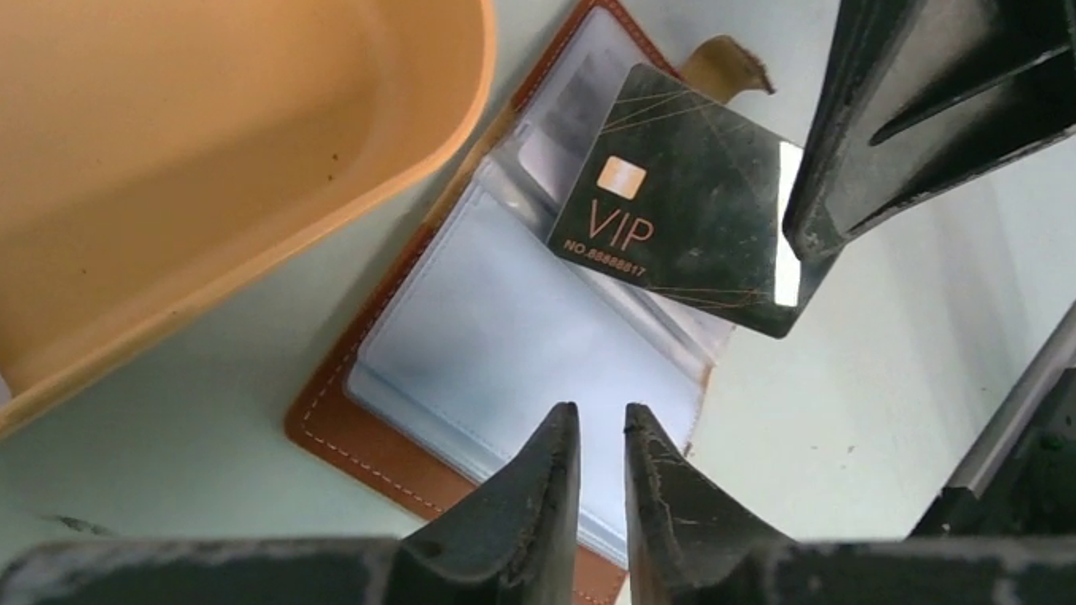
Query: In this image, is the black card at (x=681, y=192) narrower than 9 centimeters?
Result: yes
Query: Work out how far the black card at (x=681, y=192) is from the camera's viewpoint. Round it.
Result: I'd say 19 centimeters.
